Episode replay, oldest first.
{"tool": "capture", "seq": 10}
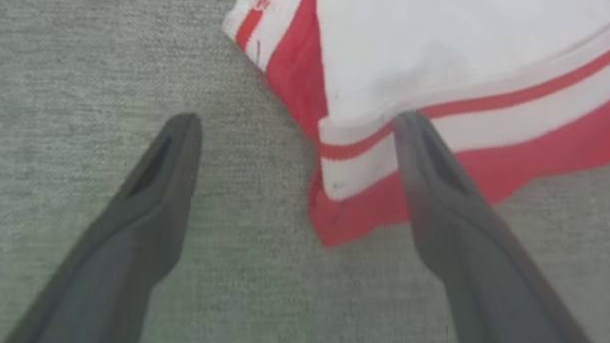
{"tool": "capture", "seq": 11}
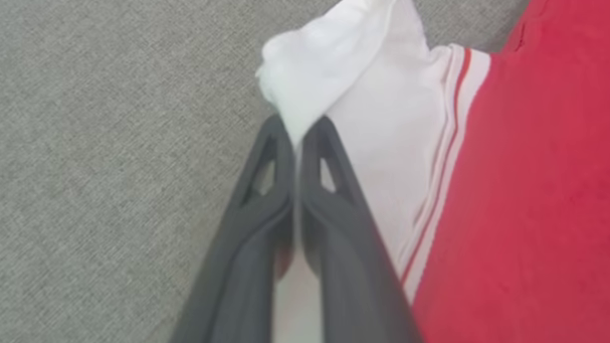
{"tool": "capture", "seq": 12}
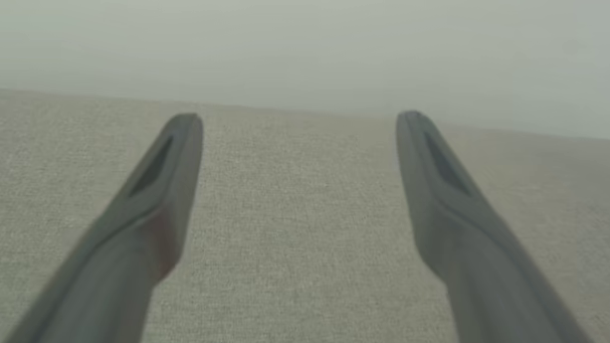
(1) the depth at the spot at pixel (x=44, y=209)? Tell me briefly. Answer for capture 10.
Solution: The camera is 4.8 in from the spot at pixel (x=44, y=209).
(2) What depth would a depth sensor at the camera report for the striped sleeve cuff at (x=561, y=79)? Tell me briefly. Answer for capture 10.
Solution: 5.0 in.
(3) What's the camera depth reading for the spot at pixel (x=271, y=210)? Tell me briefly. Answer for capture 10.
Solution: It's about 5.1 in away.
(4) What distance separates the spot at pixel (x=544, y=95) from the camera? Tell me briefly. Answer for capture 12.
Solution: 30.3 in or so.
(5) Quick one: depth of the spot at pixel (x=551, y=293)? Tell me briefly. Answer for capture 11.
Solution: The spot at pixel (x=551, y=293) sits about 8.1 in away.
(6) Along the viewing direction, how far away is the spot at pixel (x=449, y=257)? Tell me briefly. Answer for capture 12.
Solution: 3.1 in from the camera.
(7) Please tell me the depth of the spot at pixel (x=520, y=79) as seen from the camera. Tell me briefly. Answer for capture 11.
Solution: I'd estimate 8.9 in.
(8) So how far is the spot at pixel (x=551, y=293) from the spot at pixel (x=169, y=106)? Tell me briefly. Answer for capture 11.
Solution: The distance is about 7.2 in.
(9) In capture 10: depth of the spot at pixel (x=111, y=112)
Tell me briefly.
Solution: Estimated at 4.9 in.
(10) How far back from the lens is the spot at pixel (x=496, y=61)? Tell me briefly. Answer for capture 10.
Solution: Around 5.0 in.
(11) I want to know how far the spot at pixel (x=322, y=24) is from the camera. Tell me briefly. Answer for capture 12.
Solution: It's 25.7 in away.
